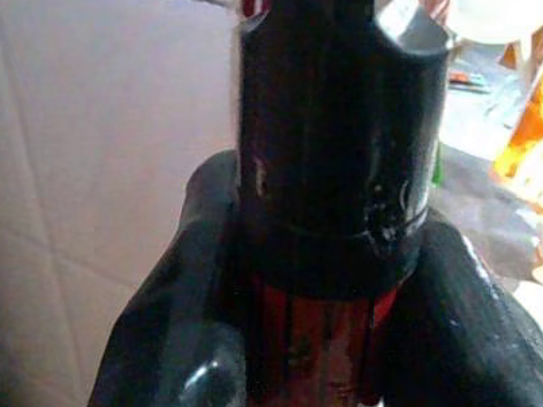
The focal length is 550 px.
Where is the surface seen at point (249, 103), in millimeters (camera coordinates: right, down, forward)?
(-2, -11, 59)

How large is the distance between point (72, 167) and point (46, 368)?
1.025 feet

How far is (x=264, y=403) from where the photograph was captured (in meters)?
0.08

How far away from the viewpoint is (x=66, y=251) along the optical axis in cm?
44.5

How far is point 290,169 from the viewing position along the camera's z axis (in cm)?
5.8

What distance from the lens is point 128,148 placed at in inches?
13.30

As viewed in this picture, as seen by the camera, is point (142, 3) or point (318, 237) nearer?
point (318, 237)

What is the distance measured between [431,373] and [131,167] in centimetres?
30.6

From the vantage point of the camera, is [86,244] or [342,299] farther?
[86,244]

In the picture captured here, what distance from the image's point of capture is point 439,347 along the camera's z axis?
0.204 ft

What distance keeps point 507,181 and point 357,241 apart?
904mm

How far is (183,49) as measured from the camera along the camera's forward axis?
27.2 cm

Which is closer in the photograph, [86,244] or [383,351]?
[383,351]

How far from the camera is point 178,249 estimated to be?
7.1 cm

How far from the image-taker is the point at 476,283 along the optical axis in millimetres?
66

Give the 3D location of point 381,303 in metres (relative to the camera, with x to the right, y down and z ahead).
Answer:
(0.013, 0.012, 0.067)

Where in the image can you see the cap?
(328,121)

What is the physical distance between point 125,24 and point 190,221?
0.24 metres
